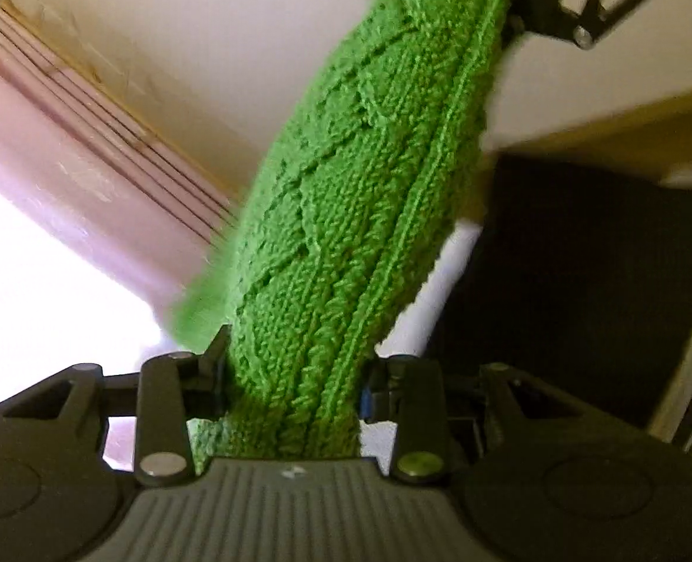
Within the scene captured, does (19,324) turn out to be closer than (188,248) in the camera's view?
Yes

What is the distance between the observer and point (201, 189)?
154.4cm

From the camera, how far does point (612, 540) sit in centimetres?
4.4

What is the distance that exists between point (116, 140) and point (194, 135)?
0.39m

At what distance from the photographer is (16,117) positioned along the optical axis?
45.07 inches

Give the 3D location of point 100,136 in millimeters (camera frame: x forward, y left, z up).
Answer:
(1315, 862, 499)

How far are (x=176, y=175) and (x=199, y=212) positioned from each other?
0.533 feet

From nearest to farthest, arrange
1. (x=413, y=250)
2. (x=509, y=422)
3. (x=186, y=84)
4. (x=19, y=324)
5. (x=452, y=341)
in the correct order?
(x=509, y=422), (x=413, y=250), (x=452, y=341), (x=19, y=324), (x=186, y=84)

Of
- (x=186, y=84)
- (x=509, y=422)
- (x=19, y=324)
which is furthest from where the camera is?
(x=186, y=84)

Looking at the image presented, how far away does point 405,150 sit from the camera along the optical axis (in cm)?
9.8

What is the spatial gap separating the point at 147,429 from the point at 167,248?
5.089ft

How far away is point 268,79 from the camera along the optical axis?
1.38m

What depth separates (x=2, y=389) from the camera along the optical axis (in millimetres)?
1033

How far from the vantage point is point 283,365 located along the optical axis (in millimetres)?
103

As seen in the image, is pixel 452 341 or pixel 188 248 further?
pixel 188 248

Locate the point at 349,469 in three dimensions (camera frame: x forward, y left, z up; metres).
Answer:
(0.066, -0.001, -0.030)

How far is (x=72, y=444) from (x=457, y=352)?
0.990ft

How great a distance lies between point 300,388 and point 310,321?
0.055 ft

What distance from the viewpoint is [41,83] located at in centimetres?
119.8

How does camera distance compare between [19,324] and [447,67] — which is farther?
[19,324]

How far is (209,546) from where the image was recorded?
0.05 metres

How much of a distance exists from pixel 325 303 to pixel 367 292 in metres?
0.01

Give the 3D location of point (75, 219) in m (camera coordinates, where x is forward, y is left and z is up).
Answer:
(1.294, 0.924, 0.197)
